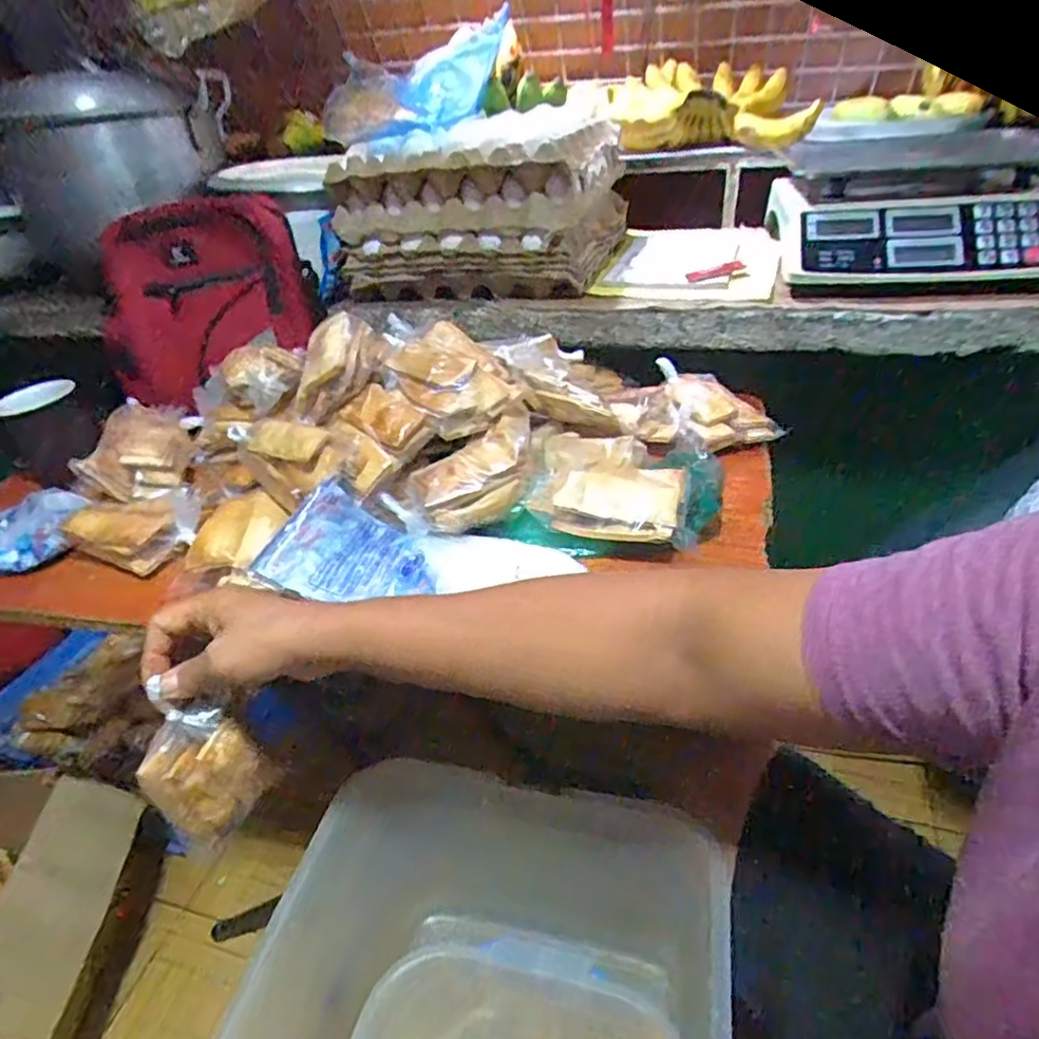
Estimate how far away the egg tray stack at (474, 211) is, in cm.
82.3
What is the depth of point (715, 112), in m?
0.837
